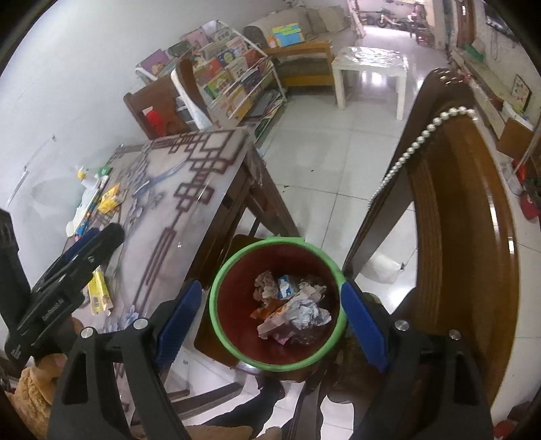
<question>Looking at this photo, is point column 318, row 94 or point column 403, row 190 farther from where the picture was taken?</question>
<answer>point column 318, row 94</answer>
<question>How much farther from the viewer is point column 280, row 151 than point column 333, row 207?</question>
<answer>32.0 cm</answer>
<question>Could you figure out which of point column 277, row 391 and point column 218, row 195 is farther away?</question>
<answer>point column 277, row 391</answer>
